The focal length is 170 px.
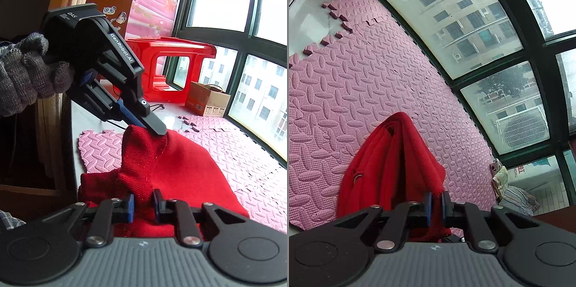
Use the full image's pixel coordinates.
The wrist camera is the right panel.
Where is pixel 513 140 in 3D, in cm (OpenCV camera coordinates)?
(51.6, -2.3, 101.6)

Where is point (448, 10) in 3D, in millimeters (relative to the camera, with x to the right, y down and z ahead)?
(61, -552, 560)

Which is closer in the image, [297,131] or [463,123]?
[297,131]

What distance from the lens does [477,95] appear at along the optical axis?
0.839m

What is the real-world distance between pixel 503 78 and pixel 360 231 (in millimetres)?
850

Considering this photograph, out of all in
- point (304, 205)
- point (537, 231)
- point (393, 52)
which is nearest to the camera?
point (537, 231)

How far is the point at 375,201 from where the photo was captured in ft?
0.677

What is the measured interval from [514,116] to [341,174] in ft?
2.995

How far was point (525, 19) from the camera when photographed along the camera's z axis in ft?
1.595

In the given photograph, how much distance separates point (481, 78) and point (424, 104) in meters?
0.380

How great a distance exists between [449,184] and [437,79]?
43.4 centimetres

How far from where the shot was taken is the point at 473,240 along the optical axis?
62mm

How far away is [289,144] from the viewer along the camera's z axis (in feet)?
0.552

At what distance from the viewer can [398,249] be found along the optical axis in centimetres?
5.6

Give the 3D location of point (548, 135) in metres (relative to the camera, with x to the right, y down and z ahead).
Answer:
(0.744, -0.060, 0.930)

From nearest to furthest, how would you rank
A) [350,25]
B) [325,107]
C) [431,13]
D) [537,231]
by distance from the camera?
[537,231] < [325,107] < [350,25] < [431,13]

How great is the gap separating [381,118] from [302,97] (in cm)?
16.8

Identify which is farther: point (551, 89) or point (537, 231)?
point (551, 89)

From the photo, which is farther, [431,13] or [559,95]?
[559,95]

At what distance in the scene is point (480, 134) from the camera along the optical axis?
931 millimetres

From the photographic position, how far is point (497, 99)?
833mm

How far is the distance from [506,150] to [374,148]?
1012 mm

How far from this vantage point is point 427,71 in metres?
0.622
